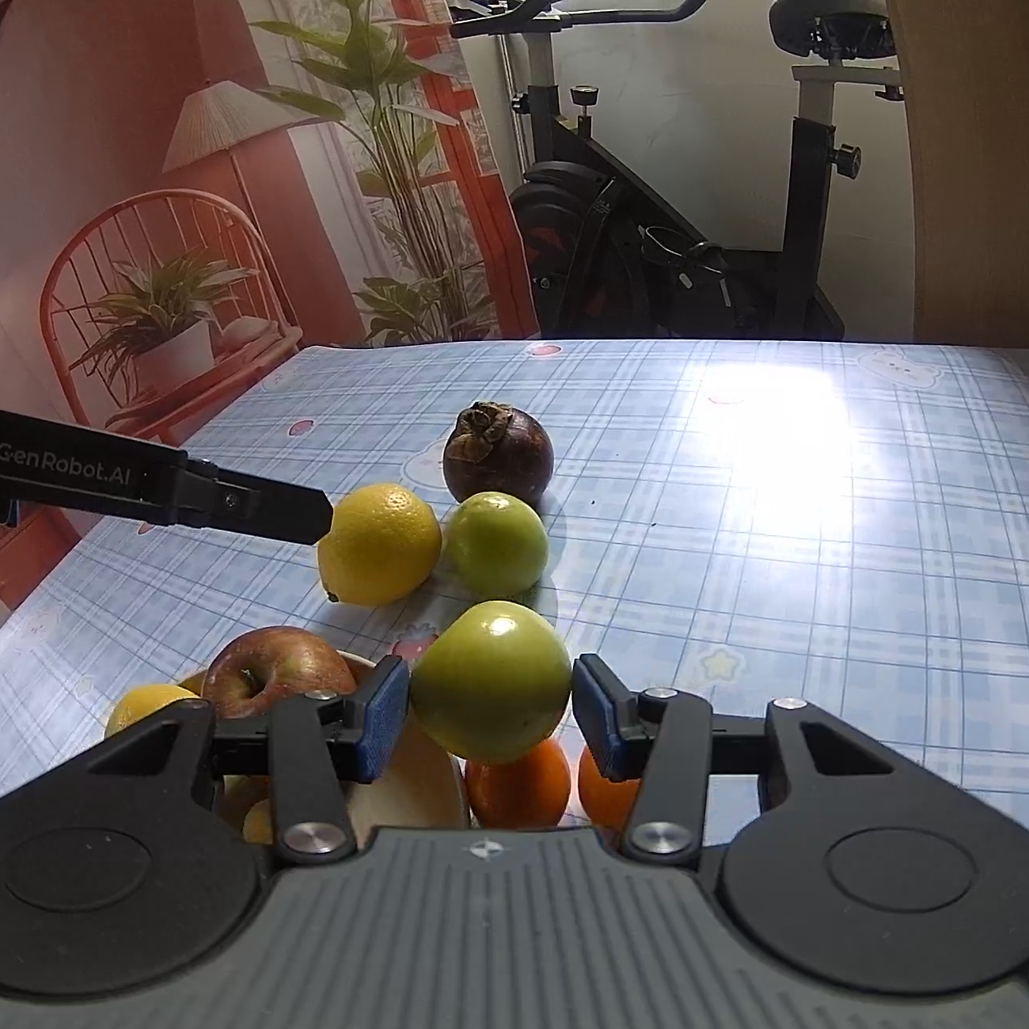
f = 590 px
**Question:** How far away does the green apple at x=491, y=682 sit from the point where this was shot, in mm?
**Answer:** 130 mm

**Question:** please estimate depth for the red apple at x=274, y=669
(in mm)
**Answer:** 197 mm

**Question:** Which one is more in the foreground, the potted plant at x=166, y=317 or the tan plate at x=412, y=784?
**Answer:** the tan plate

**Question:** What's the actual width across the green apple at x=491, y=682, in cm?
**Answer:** 4.0 cm

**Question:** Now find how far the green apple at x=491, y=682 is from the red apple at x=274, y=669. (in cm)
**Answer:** 10.3 cm

